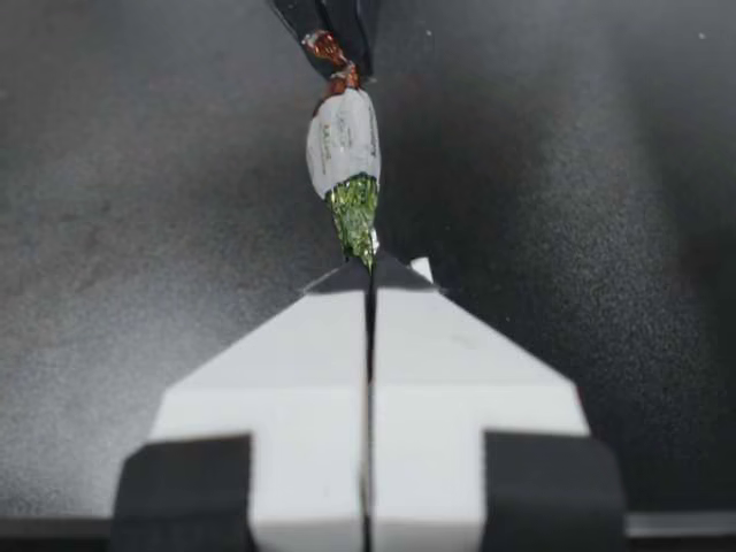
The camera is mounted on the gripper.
What's the depth of the spot at pixel (261, 224) in this frame, in cm?

43.0 centimeters

Tell me how far into the scene the spot at pixel (567, 313) sits, measured from the camera. In cm, please.

36.6 centimeters

Work out how far the spot at pixel (271, 174) is from the camera's viewpoint. In cm, please.

44.3 centimeters

distance from camera to the spot at pixel (221, 124), in cm?

46.8 centimeters

Find the real distance, not the image one, between the spot at pixel (271, 174) and the spot at pixel (495, 293). In cm, please.

15.6 centimeters

From the spot at pixel (221, 124), how far is the spot at pixel (546, 260), in cm?

22.4 centimeters

I'm wondering how far the spot at pixel (567, 313) is from the spot at pixel (602, 308). In cm, please.

1.7 centimeters

Estimate depth: the spot at pixel (602, 308). In cm, please.

36.3 centimeters

